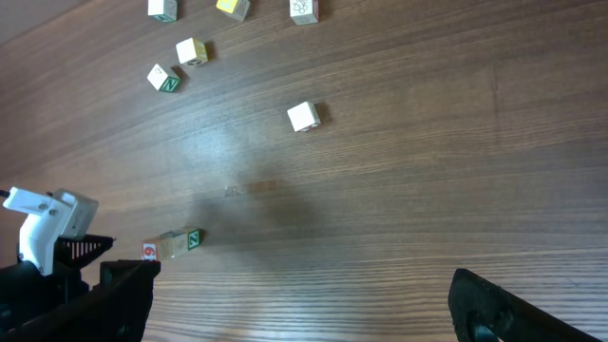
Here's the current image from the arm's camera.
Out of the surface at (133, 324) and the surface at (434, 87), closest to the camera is the surface at (133, 324).
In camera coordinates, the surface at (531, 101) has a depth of 34.6 cm.
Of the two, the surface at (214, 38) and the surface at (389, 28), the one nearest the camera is the surface at (389, 28).
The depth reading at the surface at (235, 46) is 46.1 cm.
